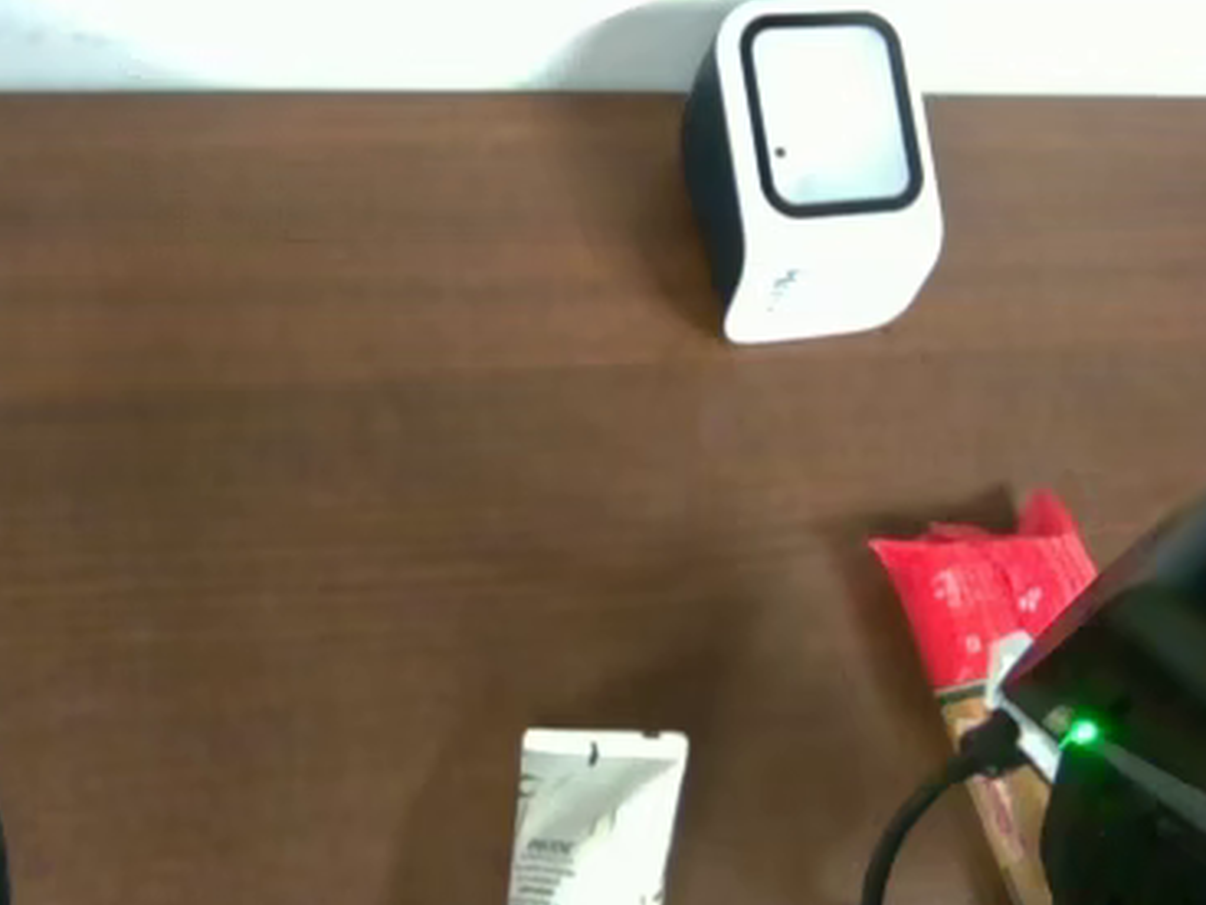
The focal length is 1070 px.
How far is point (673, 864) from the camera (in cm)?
38.7
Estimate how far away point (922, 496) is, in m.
0.467
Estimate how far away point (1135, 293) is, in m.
0.537
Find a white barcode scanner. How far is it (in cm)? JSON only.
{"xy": [807, 165], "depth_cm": 44.1}
